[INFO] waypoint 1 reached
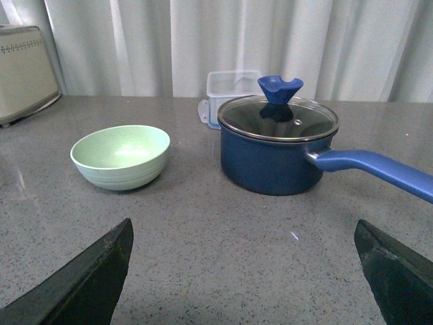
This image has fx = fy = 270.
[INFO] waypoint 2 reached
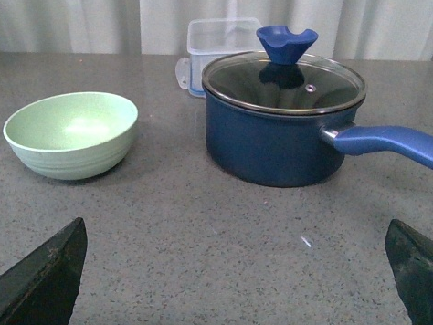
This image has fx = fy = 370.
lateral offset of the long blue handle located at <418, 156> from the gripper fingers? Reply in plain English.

0.148 meters right to line up with the long blue handle located at <418, 156>.

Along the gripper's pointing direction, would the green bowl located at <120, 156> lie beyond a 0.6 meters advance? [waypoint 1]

Nope

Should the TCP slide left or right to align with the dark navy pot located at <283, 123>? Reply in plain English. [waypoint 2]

Right, as far as I can tell.

